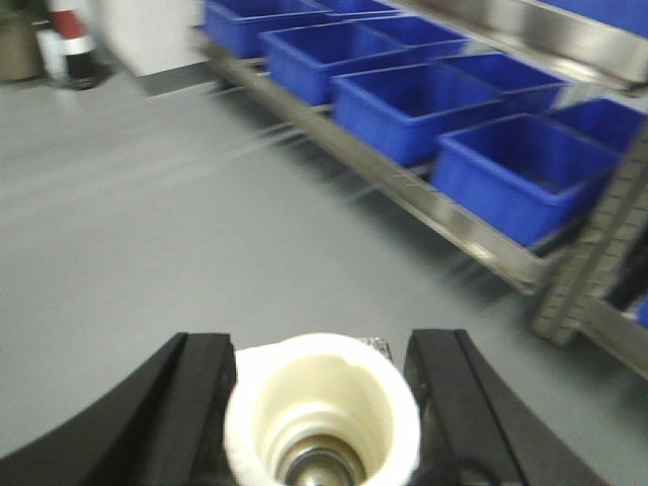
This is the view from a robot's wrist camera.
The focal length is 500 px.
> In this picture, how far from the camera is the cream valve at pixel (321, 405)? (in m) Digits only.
0.22
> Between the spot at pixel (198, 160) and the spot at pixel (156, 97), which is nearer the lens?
spot at pixel (198, 160)
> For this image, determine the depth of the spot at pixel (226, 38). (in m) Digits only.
2.01
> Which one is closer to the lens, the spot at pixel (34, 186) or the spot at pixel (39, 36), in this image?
spot at pixel (34, 186)
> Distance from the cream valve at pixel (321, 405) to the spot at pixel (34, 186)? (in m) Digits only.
1.97
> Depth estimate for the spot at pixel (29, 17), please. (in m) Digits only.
2.36
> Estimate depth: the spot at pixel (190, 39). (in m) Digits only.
2.24
